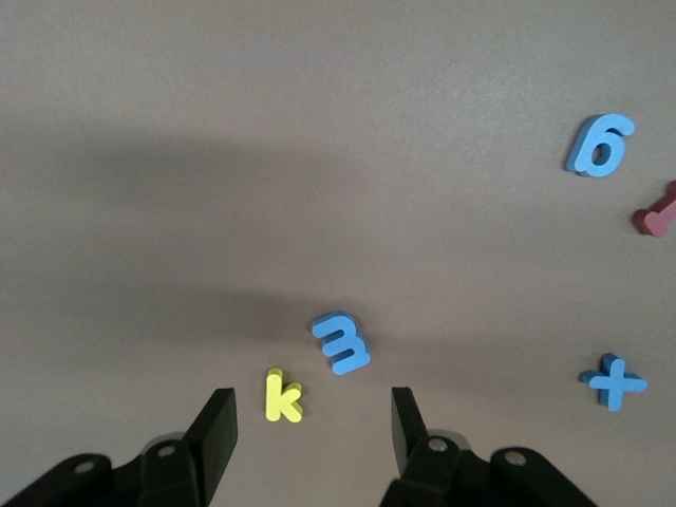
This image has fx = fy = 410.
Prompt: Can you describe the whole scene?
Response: A few colourful letter, number and symbol pieces are scattered on a plain greyish-beige surface, with soft shadows across it. There are blue pieces, a yellow one and a dark red one that is cut off at the right edge. Two black gripper fingers reach in from the bottom.

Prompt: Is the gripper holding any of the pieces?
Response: No, the gripper isn't holding anything.

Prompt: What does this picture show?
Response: It shows several small coloured character-shaped pieces on a plain grey-beige surface, with a robot's black gripper fingers at the bottom.

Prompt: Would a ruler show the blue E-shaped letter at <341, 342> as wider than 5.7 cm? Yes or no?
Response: no

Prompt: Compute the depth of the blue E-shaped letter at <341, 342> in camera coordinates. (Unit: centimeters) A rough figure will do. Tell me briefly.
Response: About 24 cm from the camera.

